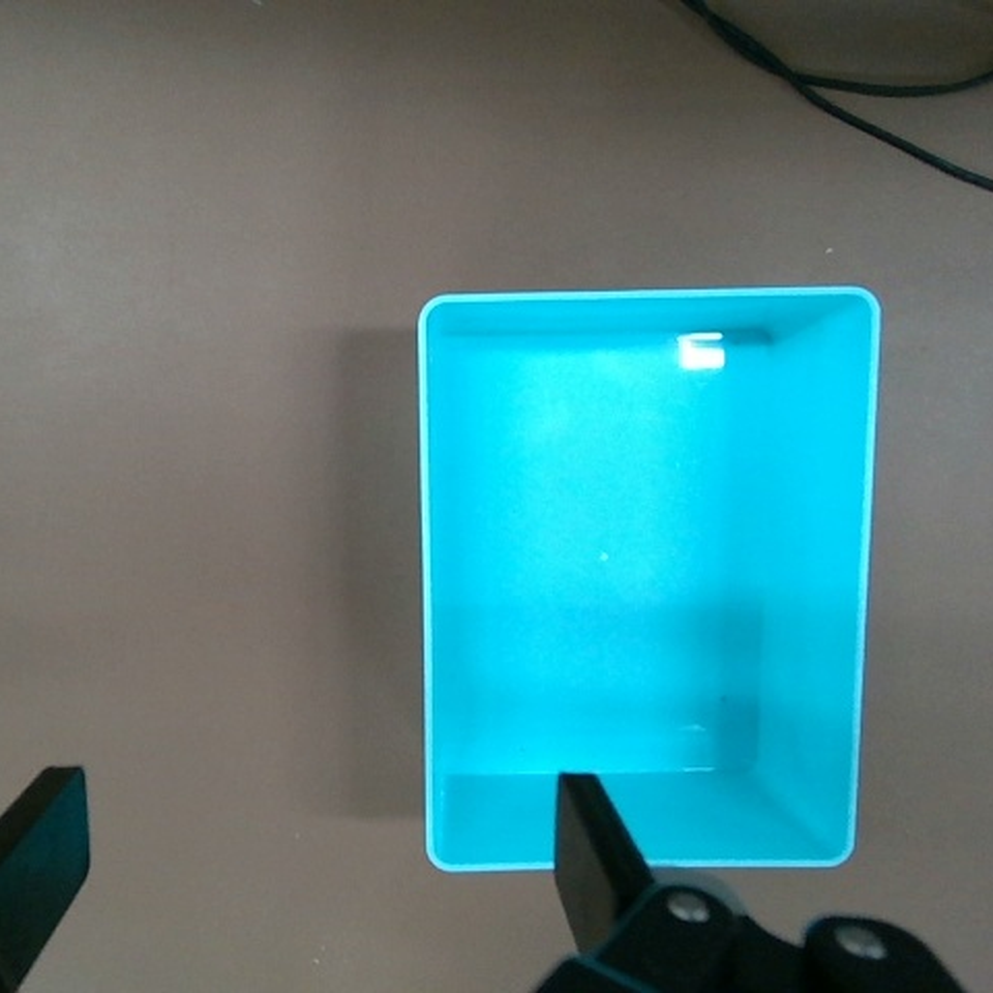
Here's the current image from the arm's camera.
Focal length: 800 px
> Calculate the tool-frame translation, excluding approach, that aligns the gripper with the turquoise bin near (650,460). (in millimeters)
right: 190, then up: 43
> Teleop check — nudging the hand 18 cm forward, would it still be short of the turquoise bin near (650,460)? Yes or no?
Yes
